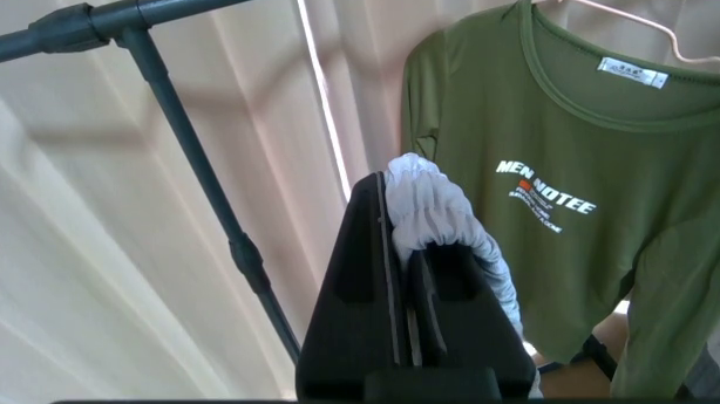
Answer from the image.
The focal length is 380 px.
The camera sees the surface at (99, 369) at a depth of 87 cm.
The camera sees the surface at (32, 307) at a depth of 73 cm.
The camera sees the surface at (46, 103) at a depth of 56 cm.
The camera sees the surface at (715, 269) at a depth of 46 cm.
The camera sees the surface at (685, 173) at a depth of 45 cm.
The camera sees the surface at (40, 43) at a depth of 34 cm.
